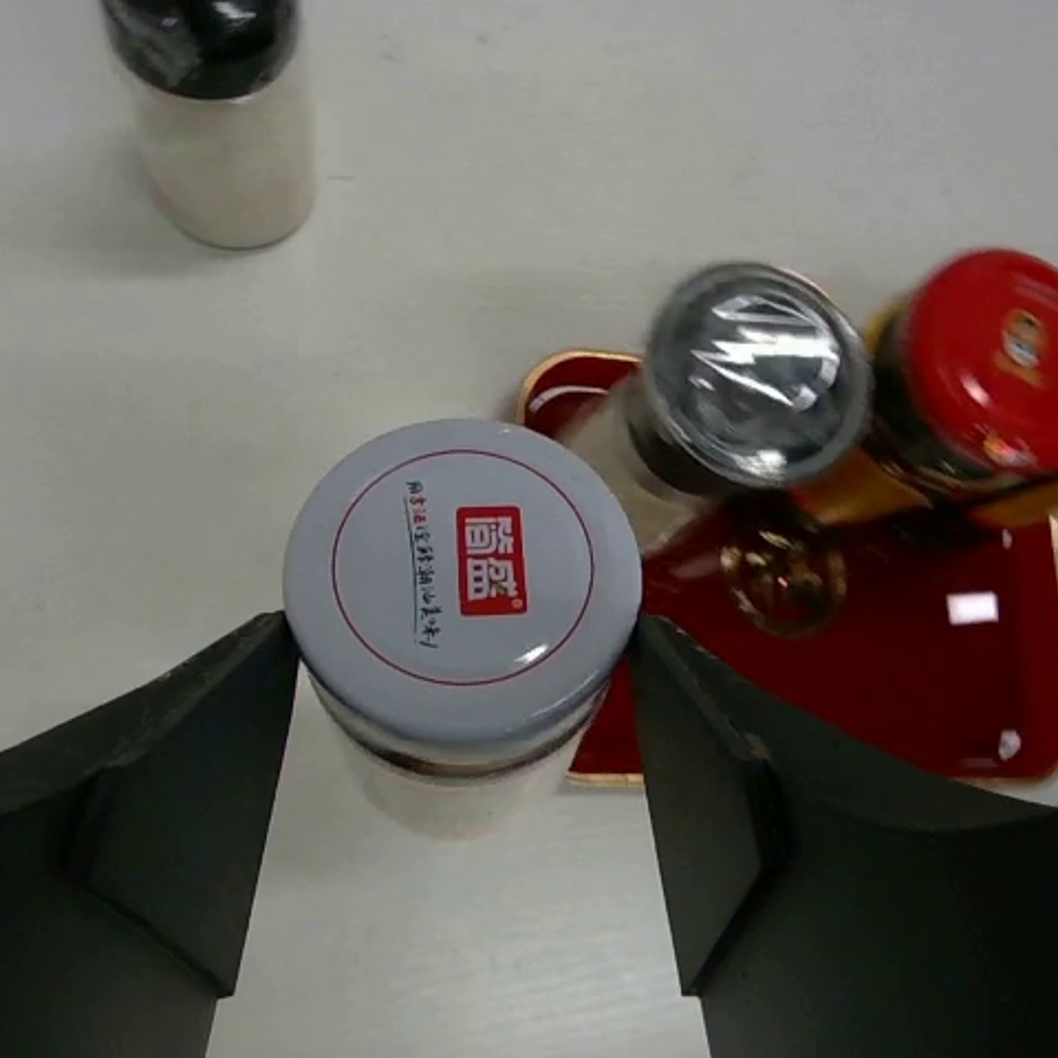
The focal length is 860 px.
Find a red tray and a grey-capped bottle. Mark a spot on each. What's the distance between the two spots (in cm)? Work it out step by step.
Red tray: pixel (968, 699), depth: about 36.2 cm
Grey-capped bottle: pixel (219, 76), depth: about 25.6 cm
Gap in the image plane: about 35.2 cm
Depth gap = 36.2 - 25.6 = 10.6 cm
Straight-line distance = sqrt(gap in the image plane^2 + depth gap^2) = sqrt(35.2^2 + 10.6^2) = 36.8 cm
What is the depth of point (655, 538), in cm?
31.1
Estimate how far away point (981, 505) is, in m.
0.32
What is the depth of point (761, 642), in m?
0.35
